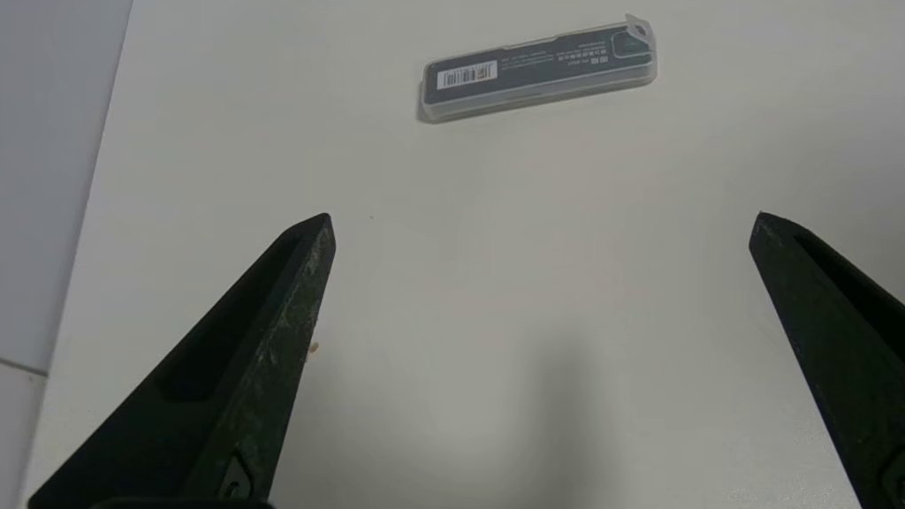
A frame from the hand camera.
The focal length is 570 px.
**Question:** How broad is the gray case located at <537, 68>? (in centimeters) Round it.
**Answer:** Just about 4 centimeters.

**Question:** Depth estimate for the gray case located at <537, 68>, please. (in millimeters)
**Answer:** I'd say 302 millimeters.

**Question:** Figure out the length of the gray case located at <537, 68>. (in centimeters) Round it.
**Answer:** It's 13 centimeters long.

